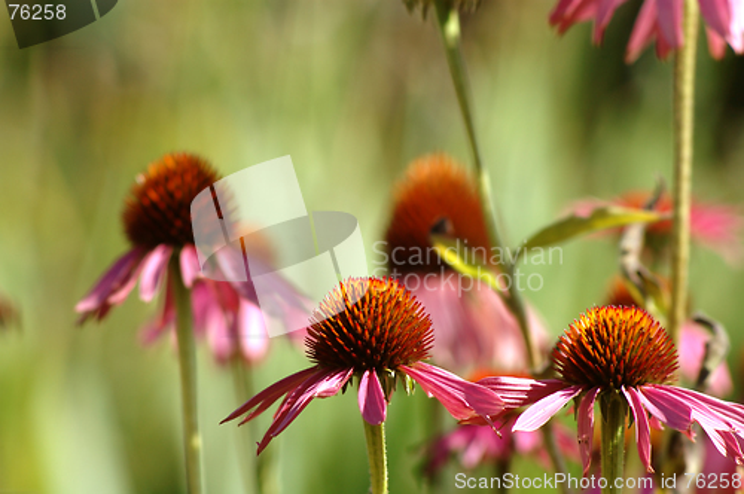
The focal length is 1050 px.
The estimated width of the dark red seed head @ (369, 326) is 0.04 m.
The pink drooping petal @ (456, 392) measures 0.01 m across.
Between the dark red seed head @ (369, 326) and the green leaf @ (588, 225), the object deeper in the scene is the green leaf.
